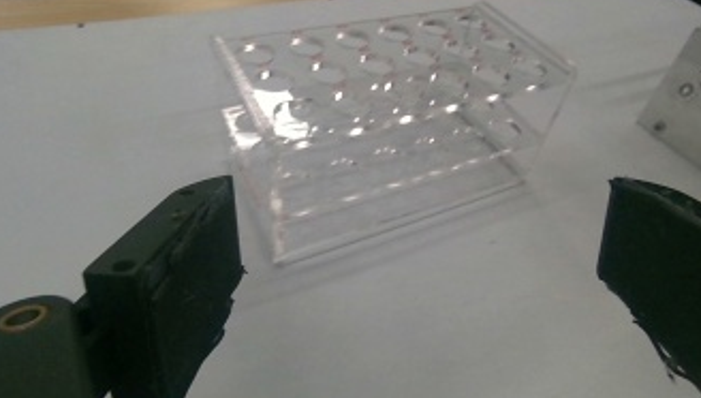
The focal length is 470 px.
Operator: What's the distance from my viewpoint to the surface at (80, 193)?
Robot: About 235 millimetres.
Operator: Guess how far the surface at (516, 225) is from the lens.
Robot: About 243 millimetres.
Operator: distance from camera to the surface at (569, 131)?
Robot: About 306 millimetres.
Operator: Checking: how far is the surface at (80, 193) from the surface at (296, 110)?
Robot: About 130 millimetres.
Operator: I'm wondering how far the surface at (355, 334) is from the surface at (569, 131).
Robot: About 210 millimetres.
